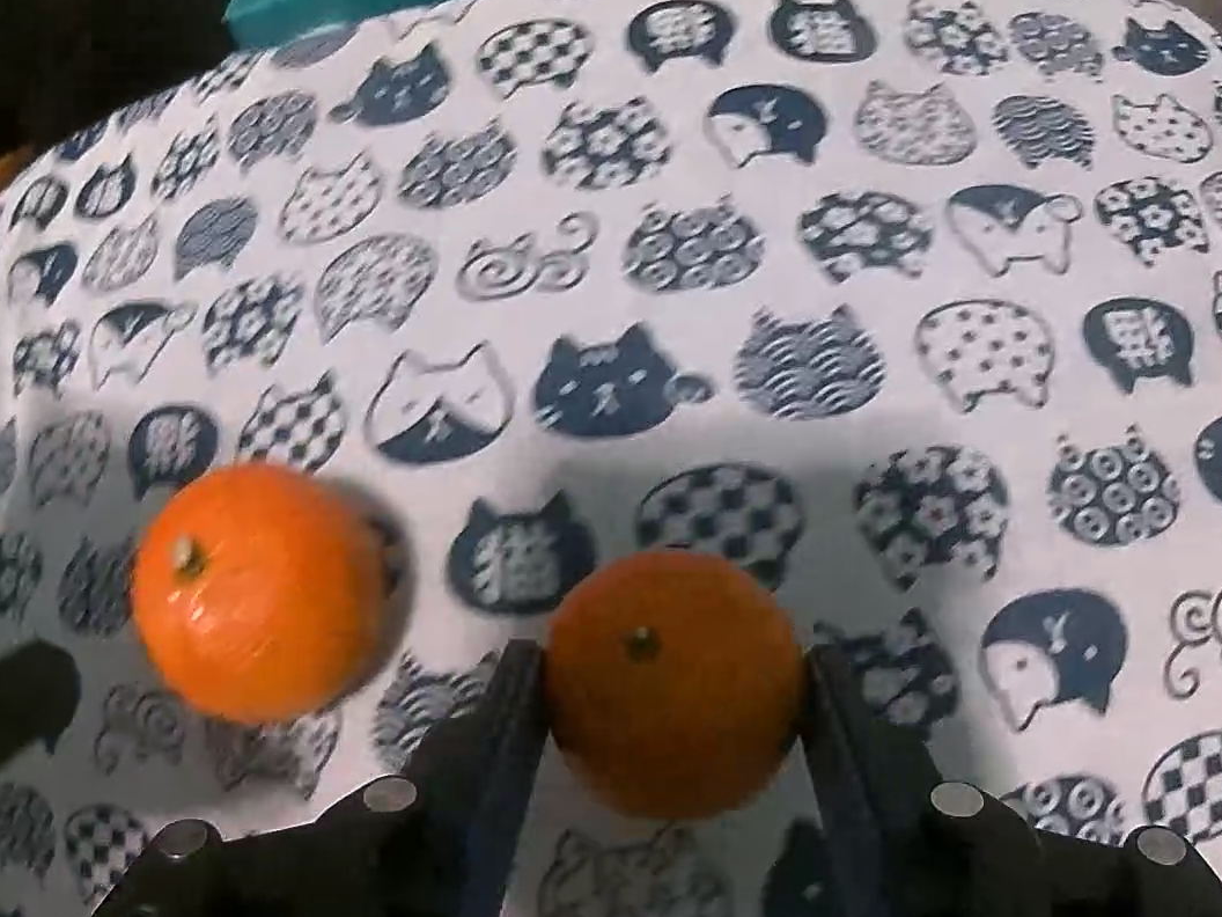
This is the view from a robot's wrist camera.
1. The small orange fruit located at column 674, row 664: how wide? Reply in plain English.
1.6 inches
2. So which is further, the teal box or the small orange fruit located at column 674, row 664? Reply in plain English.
The teal box is farther.
